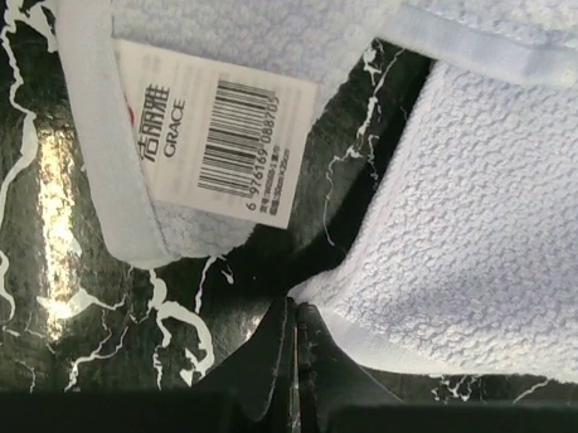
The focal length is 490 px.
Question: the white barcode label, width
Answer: 4.7 cm

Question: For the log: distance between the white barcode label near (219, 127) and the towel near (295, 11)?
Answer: 3.6 cm

